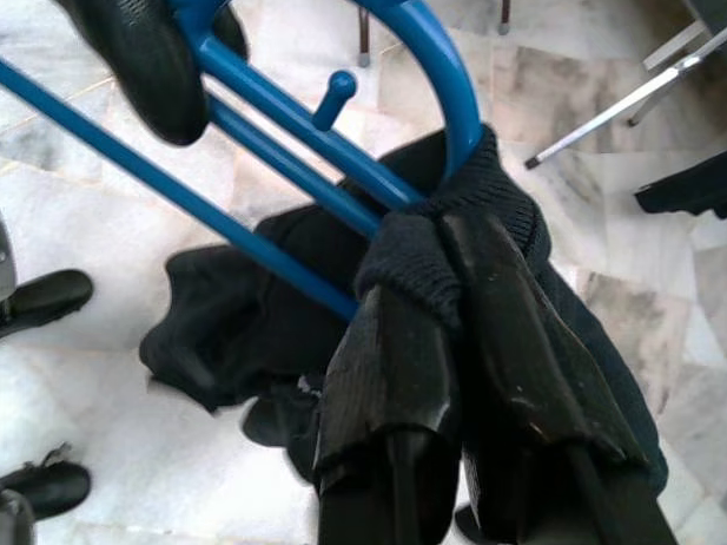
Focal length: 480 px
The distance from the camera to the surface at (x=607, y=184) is 119 cm.
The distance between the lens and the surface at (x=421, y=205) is 10 cm.
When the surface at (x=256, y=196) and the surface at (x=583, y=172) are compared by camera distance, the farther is the surface at (x=583, y=172).
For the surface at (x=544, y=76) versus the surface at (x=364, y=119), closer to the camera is the surface at (x=364, y=119).
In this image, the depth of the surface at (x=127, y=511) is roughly 70 cm.
